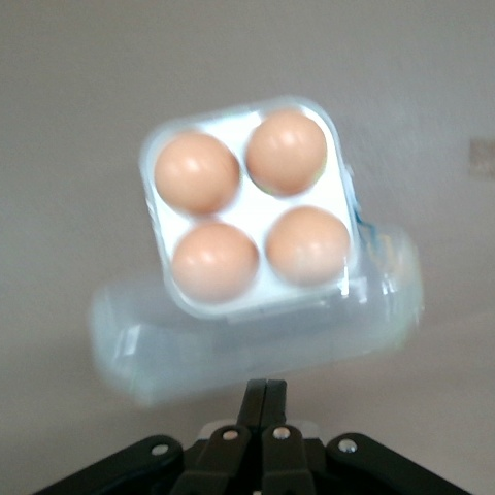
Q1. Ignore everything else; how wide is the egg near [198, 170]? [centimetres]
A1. 4.3 cm

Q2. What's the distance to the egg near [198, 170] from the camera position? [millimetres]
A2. 184 mm

